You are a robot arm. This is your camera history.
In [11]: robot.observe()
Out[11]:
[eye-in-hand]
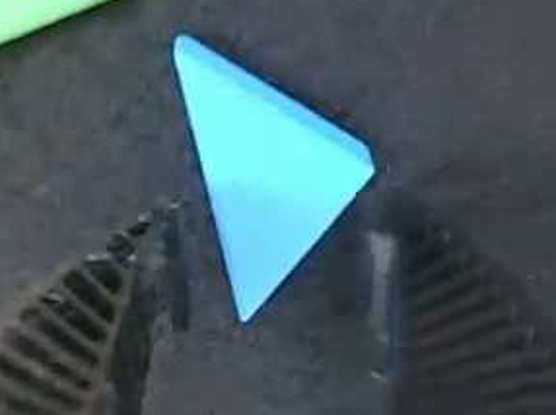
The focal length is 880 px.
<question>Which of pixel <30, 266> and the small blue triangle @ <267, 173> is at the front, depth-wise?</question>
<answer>small blue triangle @ <267, 173></answer>
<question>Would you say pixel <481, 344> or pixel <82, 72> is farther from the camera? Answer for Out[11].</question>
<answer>pixel <82, 72></answer>
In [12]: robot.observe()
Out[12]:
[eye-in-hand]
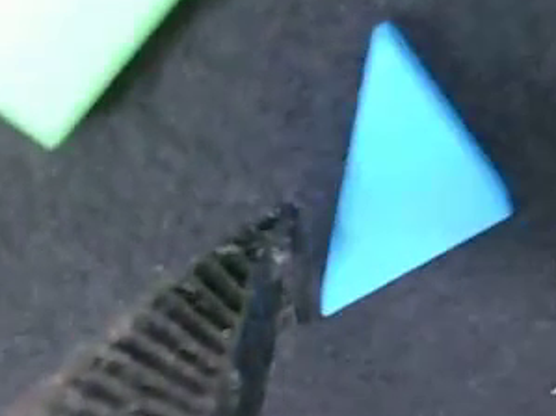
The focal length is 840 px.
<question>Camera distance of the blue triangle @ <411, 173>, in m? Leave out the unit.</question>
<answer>0.136</answer>
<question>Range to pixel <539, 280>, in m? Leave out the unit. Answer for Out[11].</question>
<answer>0.168</answer>
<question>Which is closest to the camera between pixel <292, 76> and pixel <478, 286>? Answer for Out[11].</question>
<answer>pixel <478, 286></answer>
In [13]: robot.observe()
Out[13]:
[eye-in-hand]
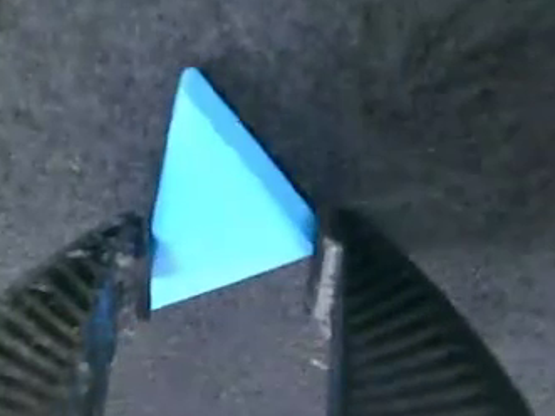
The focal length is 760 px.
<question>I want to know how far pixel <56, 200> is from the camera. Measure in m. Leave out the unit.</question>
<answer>0.134</answer>
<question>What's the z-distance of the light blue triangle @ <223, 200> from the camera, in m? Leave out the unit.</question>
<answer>0.125</answer>
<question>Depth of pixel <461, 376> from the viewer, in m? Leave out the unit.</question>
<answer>0.097</answer>
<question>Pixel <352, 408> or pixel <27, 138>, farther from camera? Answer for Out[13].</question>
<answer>pixel <27, 138></answer>
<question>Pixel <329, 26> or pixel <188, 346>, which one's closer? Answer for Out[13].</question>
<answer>pixel <329, 26></answer>
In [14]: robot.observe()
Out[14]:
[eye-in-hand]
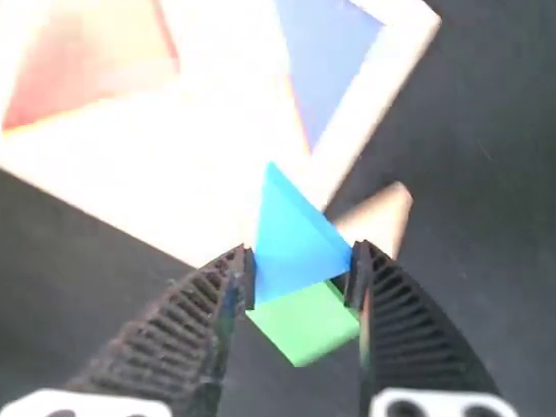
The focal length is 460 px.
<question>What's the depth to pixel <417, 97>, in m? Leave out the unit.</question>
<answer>0.173</answer>
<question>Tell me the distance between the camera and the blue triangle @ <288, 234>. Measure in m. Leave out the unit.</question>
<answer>0.126</answer>
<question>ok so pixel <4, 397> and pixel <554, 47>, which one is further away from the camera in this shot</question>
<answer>pixel <4, 397></answer>
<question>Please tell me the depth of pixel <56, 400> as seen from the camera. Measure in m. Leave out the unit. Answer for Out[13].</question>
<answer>0.091</answer>
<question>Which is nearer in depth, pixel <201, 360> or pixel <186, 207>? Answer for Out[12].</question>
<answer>pixel <201, 360></answer>
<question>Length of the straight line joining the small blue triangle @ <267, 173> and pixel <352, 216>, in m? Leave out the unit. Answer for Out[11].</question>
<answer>0.026</answer>
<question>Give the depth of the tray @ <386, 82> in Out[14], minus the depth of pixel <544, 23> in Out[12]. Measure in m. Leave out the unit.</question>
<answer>0.036</answer>
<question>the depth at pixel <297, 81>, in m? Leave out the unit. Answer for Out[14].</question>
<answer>0.165</answer>
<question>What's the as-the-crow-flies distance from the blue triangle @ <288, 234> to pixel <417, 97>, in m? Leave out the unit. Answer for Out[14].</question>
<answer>0.084</answer>
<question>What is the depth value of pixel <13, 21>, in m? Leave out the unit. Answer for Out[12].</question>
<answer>0.122</answer>
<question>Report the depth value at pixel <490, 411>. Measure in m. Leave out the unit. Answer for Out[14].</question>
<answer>0.077</answer>
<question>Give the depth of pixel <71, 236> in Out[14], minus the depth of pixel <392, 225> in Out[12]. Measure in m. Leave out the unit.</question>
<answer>0.059</answer>
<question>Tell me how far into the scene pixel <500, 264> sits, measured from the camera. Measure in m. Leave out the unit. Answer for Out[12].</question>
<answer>0.150</answer>
